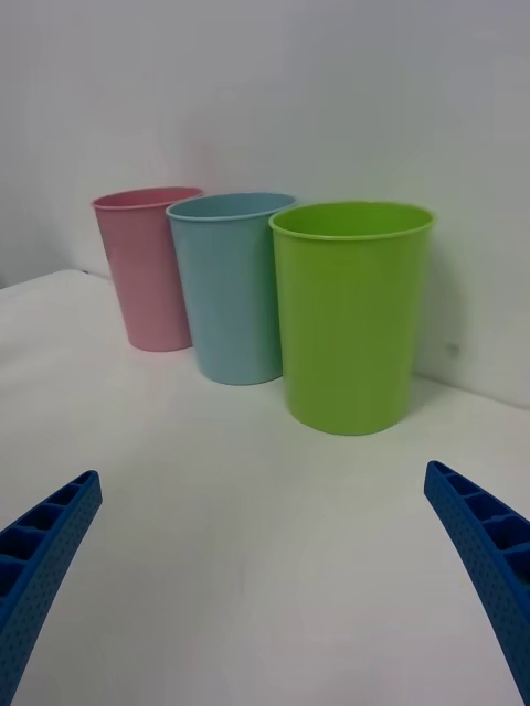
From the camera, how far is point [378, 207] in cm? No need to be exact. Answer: Around 49 cm.
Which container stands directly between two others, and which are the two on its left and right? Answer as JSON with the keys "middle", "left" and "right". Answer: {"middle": "light blue bin", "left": "pink bin", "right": "green bin"}
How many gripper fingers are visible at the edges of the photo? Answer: Two
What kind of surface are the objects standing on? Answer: A plain white surface
